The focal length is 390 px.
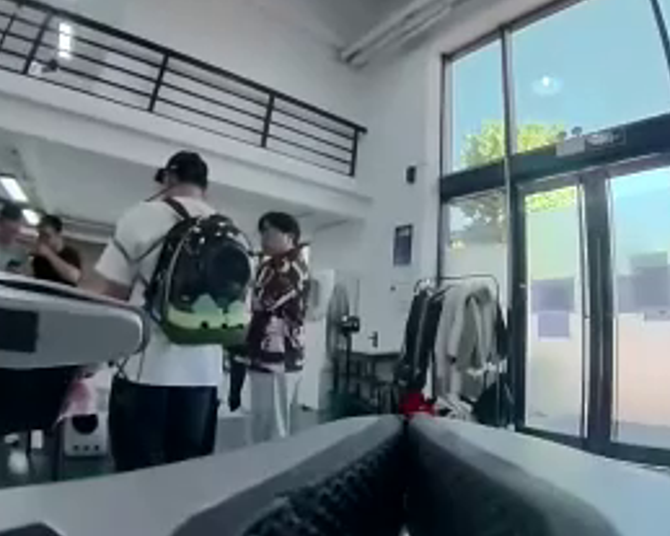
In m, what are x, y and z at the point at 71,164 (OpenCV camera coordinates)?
(-3.192, -1.153, 4.289)

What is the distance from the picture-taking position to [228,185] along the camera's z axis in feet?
15.175

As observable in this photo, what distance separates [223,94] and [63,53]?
6.506 ft

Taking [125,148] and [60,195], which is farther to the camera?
[60,195]

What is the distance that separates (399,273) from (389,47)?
3340 mm

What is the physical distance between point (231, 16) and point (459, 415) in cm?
575.5

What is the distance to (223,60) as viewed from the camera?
4.782m

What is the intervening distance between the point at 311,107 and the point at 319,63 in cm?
90.2

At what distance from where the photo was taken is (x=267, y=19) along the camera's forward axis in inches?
202.81

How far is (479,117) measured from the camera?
4380mm

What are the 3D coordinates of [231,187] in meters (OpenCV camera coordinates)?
(-1.270, -0.952, 4.706)

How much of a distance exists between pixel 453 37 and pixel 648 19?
2444 mm

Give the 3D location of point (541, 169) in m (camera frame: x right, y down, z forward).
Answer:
(2.086, -0.987, 3.520)

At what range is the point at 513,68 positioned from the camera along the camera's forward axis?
13.211 feet

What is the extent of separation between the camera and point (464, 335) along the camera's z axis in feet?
11.452

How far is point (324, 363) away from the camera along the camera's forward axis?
5029 mm

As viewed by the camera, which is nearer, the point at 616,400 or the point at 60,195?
the point at 616,400

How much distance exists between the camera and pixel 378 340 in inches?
195.66

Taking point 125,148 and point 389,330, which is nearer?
point 125,148

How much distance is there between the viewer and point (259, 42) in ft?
16.639

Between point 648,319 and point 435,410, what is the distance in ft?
7.250

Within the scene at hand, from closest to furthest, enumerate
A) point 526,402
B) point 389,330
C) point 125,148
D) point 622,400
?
1. point 622,400
2. point 526,402
3. point 125,148
4. point 389,330

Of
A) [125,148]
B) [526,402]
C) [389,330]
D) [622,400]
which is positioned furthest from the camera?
[389,330]
